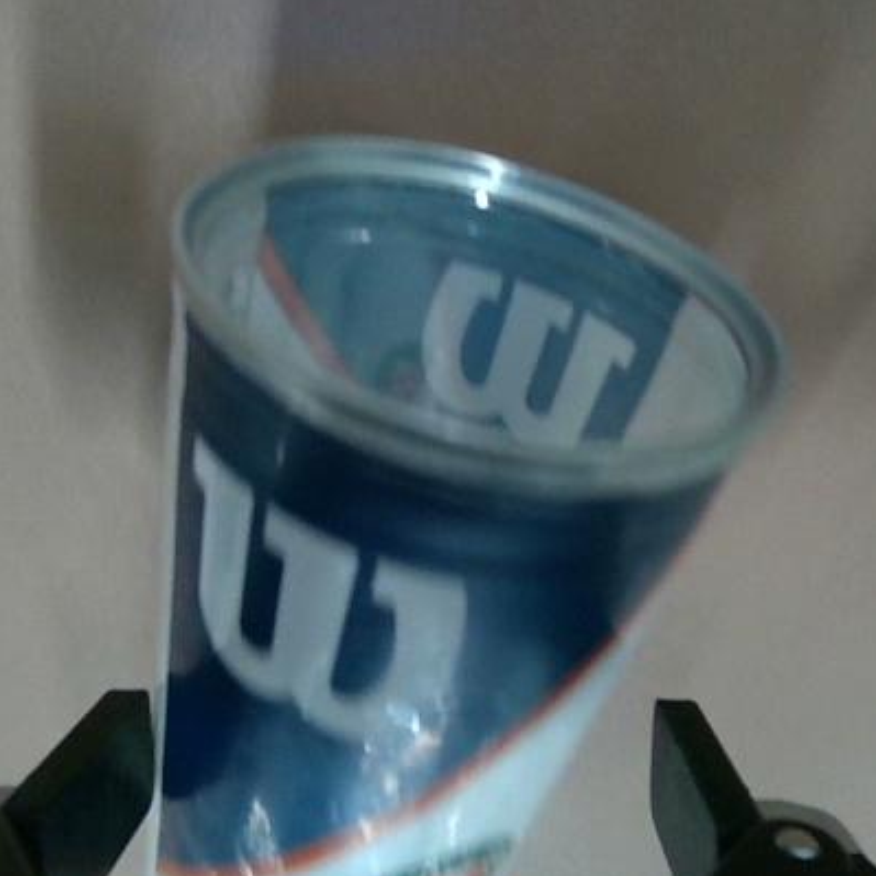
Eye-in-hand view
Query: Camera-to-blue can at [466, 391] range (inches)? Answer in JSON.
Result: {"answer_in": 5.7}
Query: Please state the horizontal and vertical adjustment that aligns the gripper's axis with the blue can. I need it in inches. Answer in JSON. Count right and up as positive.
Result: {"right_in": 0.5, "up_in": 2.7}
